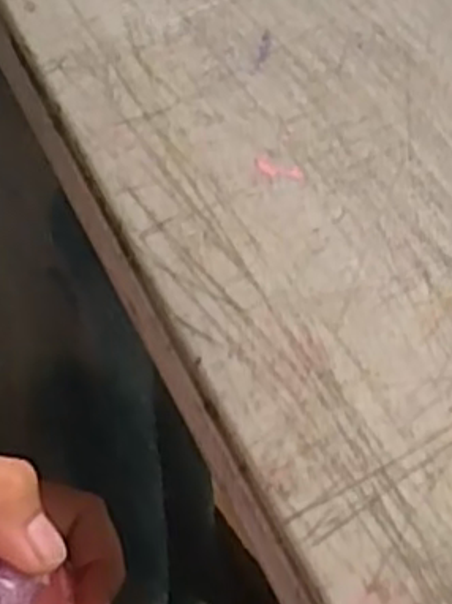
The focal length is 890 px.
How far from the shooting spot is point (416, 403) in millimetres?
232

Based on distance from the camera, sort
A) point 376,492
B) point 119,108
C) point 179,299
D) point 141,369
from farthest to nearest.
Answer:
1. point 141,369
2. point 119,108
3. point 179,299
4. point 376,492

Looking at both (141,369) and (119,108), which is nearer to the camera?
(119,108)

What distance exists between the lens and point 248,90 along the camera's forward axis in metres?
0.276

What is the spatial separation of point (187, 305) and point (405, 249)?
0.064 m

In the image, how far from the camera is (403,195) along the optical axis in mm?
259

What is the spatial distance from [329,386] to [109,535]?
0.114 m

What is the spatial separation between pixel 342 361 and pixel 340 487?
0.033 meters

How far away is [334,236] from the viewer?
25.3 centimetres

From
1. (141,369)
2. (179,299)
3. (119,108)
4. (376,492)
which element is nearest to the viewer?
(376,492)

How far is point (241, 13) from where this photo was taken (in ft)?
0.955

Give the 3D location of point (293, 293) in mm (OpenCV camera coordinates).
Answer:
(19, -3, 247)

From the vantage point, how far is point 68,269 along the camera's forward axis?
392 mm

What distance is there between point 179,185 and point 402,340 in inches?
3.12

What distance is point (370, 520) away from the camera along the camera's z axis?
22.1 centimetres

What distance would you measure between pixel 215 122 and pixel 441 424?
0.370ft

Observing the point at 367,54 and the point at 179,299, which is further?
the point at 367,54

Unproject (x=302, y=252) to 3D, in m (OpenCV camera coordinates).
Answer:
(0.022, -0.014, 0.252)

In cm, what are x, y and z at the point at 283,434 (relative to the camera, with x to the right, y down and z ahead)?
(1.5, 3.4, 23.1)

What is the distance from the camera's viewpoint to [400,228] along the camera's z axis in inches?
9.97

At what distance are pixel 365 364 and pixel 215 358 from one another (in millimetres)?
40

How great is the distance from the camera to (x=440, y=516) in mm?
220

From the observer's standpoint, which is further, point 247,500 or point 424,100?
point 424,100
